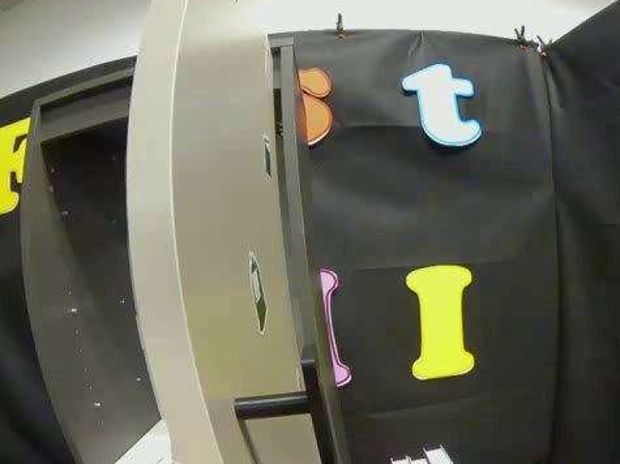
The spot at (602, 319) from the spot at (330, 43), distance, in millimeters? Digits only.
1071
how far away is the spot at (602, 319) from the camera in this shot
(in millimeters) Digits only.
787
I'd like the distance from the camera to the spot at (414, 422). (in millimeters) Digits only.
950
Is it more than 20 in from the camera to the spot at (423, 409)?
Yes.
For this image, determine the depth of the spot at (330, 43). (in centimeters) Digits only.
108.2
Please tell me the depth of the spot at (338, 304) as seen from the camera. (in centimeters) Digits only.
98.5
